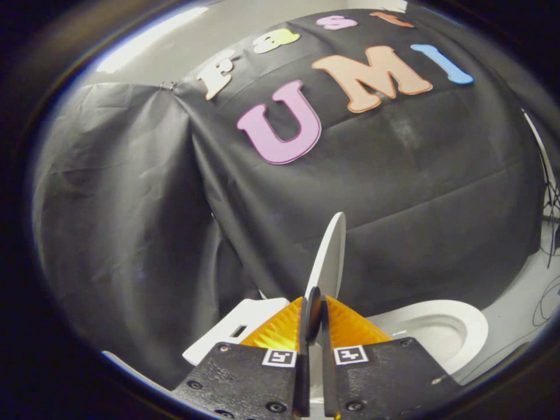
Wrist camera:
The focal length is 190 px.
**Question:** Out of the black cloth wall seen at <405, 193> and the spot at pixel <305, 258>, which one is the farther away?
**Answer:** The spot at pixel <305, 258>

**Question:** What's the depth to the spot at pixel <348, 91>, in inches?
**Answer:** 18.9 in

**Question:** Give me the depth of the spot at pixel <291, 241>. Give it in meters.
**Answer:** 0.640 m

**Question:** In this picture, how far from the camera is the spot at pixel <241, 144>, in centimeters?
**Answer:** 73.7 cm

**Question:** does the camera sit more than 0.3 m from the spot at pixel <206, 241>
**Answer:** Yes

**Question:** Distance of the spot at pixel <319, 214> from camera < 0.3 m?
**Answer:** No

